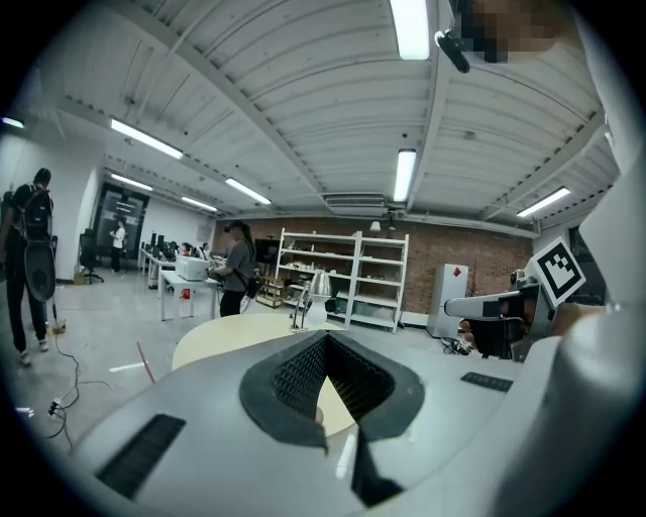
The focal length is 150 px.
Prompt: What's the as-the-crow-flies distance from the surface at (332, 315) to the surface at (215, 333), in metres? Just the number.
Response: 2.85

Prompt: depth from camera for the surface at (383, 214)
Report lengths in metres. Just the number.
Response: 3.48

Prompt: Quick one: the surface at (332, 315) or the surface at (249, 158), which is farther out from the camera?
Response: surface at (332, 315)

Prompt: So how far is the surface at (335, 182) from the surface at (214, 195), in metres? Just the number.
Response: 3.69

